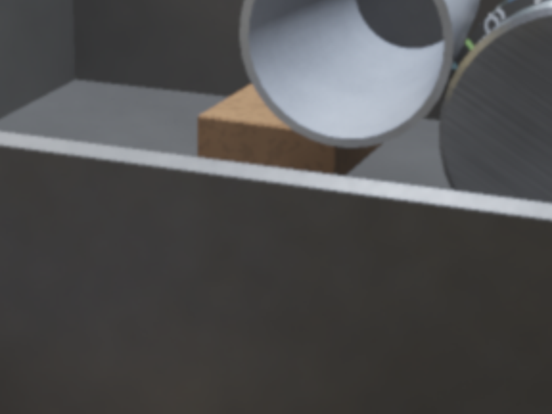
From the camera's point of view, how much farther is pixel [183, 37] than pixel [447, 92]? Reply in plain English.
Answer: 7.4 in farther.
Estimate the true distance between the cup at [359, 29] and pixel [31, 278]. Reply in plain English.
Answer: Close to 9.2 in.
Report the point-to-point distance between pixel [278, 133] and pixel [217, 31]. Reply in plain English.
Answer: Roughly 4.5 in.
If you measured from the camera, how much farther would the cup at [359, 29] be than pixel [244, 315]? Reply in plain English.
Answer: My estimate is 8.5 in.
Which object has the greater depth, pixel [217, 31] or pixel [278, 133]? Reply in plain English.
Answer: Probably pixel [217, 31].
